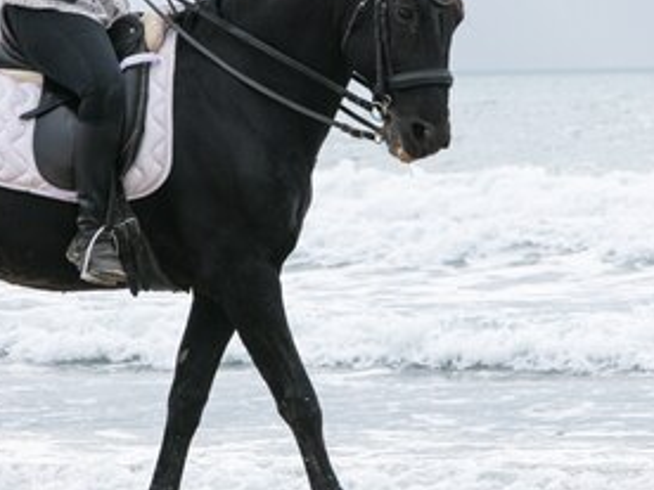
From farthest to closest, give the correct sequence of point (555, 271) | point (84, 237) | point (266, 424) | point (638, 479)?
point (555, 271) → point (266, 424) → point (638, 479) → point (84, 237)

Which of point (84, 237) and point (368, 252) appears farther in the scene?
point (368, 252)

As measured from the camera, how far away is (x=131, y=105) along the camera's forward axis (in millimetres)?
14397

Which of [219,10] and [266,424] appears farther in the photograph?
[266,424]

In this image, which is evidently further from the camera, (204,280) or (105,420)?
(105,420)

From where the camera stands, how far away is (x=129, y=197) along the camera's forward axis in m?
14.4

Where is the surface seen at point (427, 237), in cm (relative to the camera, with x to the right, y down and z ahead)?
(99, -7, 4540)

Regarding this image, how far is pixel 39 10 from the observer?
47.9ft

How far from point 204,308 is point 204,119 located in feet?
2.47

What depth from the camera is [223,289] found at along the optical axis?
14.3 meters

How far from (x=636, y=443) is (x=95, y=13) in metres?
6.72

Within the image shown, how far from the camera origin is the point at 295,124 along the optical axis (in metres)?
14.4

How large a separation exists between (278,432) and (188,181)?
8.13 meters

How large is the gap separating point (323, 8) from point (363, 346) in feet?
50.6

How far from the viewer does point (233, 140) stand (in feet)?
47.1

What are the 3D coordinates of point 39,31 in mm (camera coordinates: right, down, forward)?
(-912, -675, 14575)

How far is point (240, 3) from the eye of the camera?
14.8 meters

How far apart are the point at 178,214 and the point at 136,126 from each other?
1.00 feet

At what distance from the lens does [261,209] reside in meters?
14.3

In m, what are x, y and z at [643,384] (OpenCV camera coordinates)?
(1.81, 0.80, 26.30)

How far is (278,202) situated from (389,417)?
938cm

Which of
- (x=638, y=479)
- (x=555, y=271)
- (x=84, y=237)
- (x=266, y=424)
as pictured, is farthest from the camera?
(x=555, y=271)

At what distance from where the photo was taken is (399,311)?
35006 millimetres
